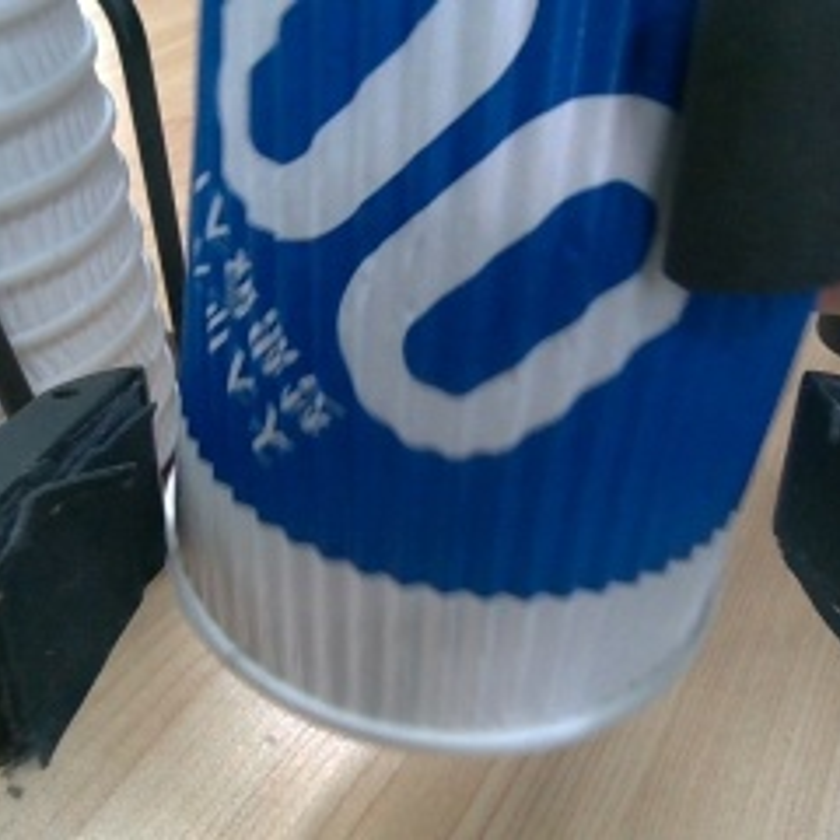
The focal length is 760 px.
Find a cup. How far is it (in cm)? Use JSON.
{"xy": [477, 407], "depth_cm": 6.1}
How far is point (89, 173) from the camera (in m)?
0.154
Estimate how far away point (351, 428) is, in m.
0.067
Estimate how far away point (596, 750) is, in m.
0.176
